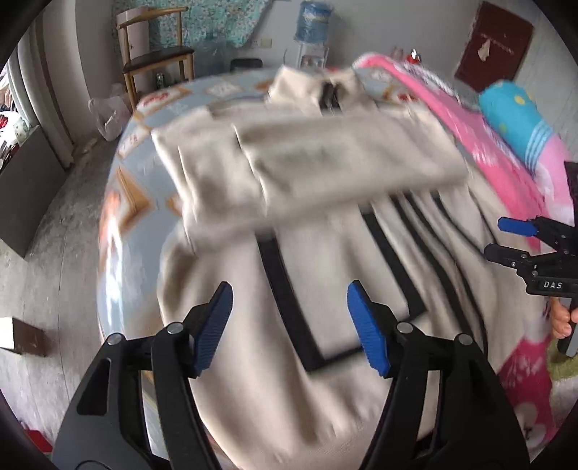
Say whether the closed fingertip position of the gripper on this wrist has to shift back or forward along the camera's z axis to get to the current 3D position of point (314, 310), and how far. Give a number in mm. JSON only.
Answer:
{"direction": "forward", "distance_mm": 30}

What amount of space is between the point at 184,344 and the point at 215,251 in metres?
0.11

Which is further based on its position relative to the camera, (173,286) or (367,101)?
(367,101)

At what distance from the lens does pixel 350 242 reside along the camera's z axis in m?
0.20

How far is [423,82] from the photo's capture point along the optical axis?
21.43 inches

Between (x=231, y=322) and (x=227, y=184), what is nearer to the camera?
(x=231, y=322)

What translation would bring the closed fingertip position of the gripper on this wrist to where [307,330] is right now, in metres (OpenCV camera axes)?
(0.013, 0.039, 0.020)

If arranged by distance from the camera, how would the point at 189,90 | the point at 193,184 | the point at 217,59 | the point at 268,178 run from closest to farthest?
1. the point at 193,184
2. the point at 268,178
3. the point at 189,90
4. the point at 217,59

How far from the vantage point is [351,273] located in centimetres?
17.9

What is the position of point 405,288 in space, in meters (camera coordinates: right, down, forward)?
(0.101, 0.051, 0.173)

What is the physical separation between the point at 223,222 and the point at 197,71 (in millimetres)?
1717

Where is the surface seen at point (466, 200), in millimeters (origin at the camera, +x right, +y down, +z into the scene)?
(261, -45, 253)

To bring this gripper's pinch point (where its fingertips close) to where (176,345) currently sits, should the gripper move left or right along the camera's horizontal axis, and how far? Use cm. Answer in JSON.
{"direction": "left", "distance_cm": 3.9}

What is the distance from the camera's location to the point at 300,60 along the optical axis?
1387 mm

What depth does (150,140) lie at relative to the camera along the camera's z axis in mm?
256

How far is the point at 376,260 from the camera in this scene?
189 millimetres

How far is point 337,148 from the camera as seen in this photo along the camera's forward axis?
255 mm

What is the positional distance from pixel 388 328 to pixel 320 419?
0.10m

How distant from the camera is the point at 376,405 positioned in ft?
0.39

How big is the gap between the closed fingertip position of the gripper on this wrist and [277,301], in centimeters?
3.6

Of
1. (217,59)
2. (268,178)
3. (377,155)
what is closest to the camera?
(268,178)

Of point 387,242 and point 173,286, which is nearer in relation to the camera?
point 173,286

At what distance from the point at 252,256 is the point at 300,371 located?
0.317 feet

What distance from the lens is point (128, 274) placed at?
15.8 centimetres

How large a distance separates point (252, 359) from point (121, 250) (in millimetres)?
158

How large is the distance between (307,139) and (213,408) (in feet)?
0.95

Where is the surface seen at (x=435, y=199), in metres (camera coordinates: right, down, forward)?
(0.190, -0.040, 0.247)
